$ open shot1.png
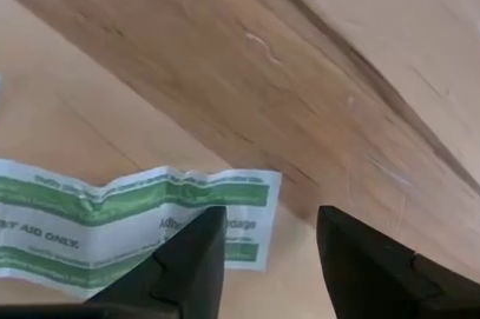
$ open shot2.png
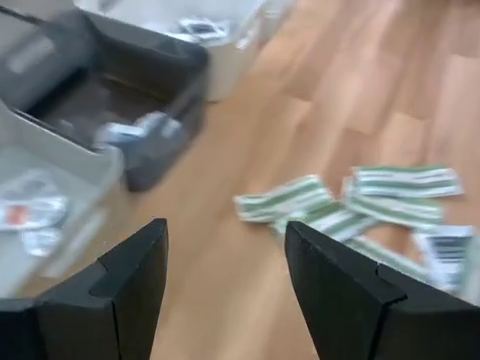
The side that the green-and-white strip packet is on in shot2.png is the right.
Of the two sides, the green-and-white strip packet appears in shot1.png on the left.
